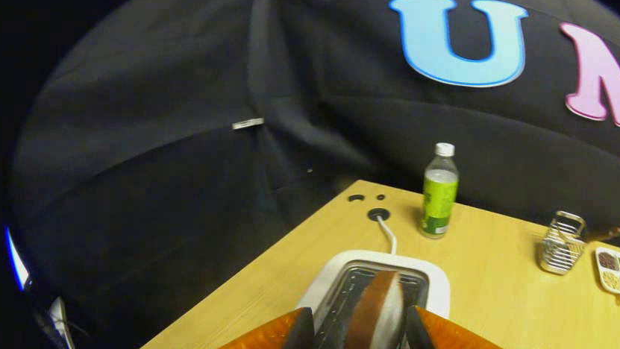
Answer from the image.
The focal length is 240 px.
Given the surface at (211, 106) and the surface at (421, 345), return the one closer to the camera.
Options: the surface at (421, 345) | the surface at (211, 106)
the surface at (421, 345)
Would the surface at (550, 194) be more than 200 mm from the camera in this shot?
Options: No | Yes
Yes
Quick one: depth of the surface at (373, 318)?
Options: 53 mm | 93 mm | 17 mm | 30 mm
93 mm
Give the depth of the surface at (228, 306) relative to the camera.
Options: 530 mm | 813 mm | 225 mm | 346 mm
346 mm
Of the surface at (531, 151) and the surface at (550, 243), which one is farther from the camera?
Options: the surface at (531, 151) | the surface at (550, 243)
the surface at (531, 151)
